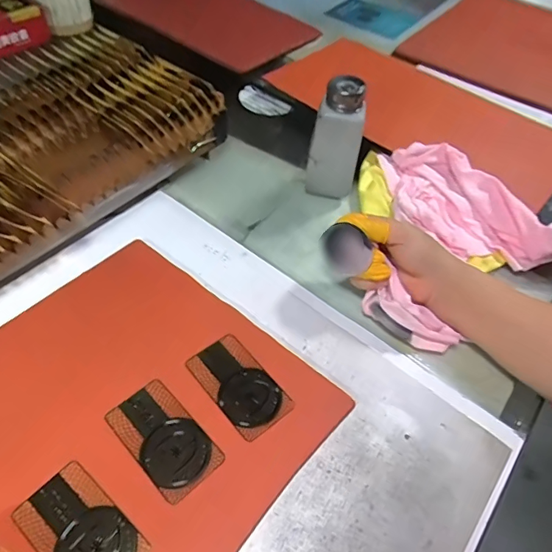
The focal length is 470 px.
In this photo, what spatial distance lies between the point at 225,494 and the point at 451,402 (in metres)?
0.200

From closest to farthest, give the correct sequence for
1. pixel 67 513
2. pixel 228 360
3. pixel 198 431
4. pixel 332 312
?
pixel 67 513 < pixel 198 431 < pixel 228 360 < pixel 332 312

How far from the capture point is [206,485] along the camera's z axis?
324 millimetres

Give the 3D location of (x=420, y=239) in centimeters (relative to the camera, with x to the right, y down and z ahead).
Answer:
(12.6, -3.2, 40.8)

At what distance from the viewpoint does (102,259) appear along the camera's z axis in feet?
1.501

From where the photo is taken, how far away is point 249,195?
56.1 centimetres

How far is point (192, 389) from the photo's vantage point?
1.214ft

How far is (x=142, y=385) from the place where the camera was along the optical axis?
0.368m

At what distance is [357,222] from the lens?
1.363ft

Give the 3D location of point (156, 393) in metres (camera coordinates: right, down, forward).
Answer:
(-0.093, 0.092, 0.365)

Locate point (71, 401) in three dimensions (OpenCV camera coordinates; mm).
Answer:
(-156, 96, 357)

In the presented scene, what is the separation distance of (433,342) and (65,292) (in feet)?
1.105

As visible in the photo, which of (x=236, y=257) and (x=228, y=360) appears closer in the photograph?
(x=228, y=360)

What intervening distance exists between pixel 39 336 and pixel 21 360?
2.5 centimetres

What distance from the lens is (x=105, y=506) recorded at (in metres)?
0.311

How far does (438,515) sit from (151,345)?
0.252 m

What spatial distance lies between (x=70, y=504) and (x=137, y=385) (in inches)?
3.57

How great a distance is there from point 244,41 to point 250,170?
42.2 centimetres

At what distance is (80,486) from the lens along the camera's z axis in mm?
318

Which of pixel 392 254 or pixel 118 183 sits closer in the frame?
pixel 392 254

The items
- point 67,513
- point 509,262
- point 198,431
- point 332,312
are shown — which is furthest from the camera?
point 509,262

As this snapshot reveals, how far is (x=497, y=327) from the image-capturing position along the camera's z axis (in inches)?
16.07

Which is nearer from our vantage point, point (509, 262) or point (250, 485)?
point (250, 485)
